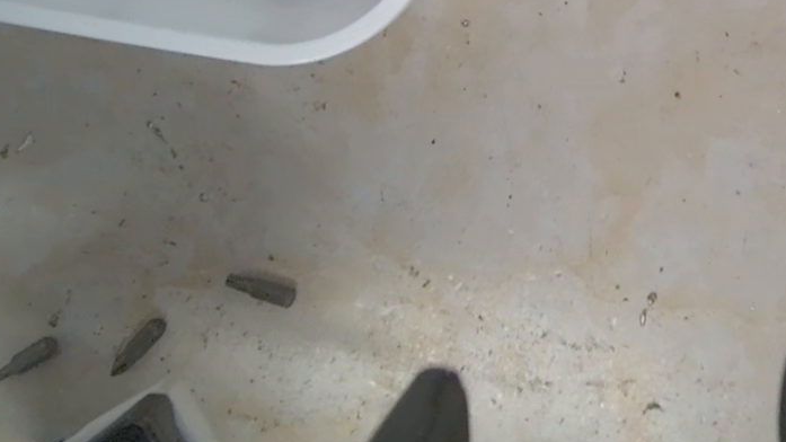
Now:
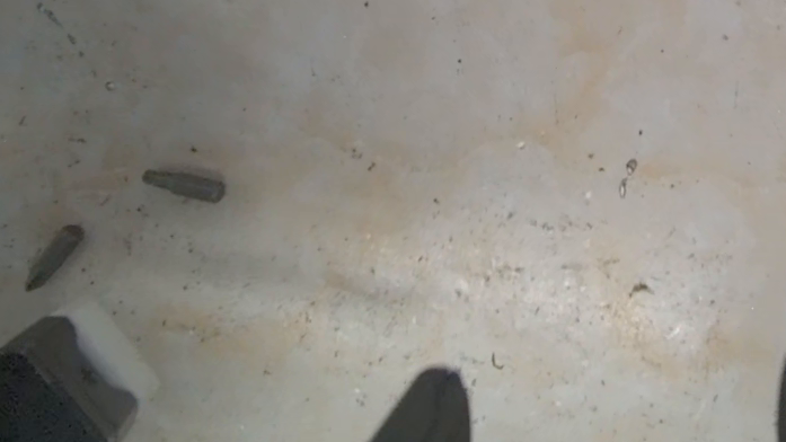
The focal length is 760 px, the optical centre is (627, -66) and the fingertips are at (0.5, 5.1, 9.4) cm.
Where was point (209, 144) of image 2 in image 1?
[286, 254]
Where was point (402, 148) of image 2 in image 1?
[454, 269]
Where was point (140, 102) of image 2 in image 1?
[228, 212]
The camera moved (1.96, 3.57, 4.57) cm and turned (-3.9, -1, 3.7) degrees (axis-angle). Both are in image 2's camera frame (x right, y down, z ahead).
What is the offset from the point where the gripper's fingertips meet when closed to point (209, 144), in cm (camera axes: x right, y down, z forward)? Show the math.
Match in image 1: (286, 254)
Lens distortion: small
Without the rotation = (286, 254) rotated by (3.9, 1, -3.7) degrees = (329, 213)
Disparity in x = 329 - 209 = 120 px
Pixels from centre = 329 - 627 = -298 px
Depth = (focal length * move right - pixels from centre * move ahead) / disparity = (760 * 1.96 - (-298) * 4.57) / 120 = (1489.6 - (-1361.86)) / 120 = 2851.46 / 120 = 23.8 cm
Right of the camera: about -13.1 cm
Down from the camera: about 6.1 cm
From the fingertips = (right, down, depth) - fingertips = (-13.1, 6.1, 23.8) - (0.5, 5.1, 9.4) = (-13.6, 1.0, 14.4) cm
Between the fingers? no
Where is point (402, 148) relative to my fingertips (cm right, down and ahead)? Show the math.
Match in image 1: (454, 269)
Lens distortion: small
Without the rotation = (454, 269) rotated by (3.9, 1, -3.7) degrees = (492, 218)
Disparity in x = 492 - 402 = 90 px
Pixels from centre = 492 - 627 = -135 px
Depth = (focal length * move right - pixels from centre * move ahead) / disparity = (760 * 1.96 - (-135) * 4.57) / 90 = (1489.6 - (-616.95)) / 90 = 2106.55 / 90 = 23.4 cm
Right of the camera: about -6.9 cm
Down from the camera: about 6.1 cm
From the fingertips = (right, down, depth) - fingertips = (-6.9, 6.1, 23.4) - (0.5, 5.1, 9.4) = (-7.4, 1.0, 14.0) cm
Between the fingers? no
